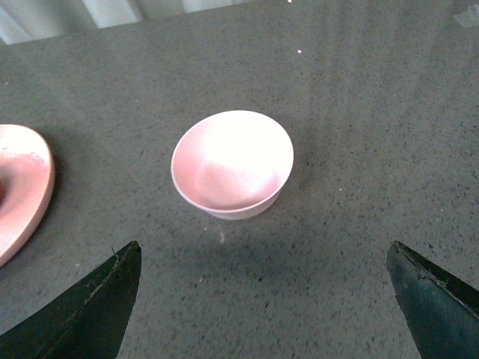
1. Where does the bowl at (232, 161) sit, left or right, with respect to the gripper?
Left
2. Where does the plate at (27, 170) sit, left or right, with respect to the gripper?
Left
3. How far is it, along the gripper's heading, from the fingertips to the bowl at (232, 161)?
Approximately 23.1 centimeters
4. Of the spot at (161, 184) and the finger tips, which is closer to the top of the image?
The spot at (161, 184)
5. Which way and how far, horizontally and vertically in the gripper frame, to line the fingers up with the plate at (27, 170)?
27.7 centimeters left / 10.3 centimeters down
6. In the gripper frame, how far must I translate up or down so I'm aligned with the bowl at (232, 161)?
7.9 centimeters down
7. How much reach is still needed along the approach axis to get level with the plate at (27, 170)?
Approximately 25.4 centimeters
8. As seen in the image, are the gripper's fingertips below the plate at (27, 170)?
Yes
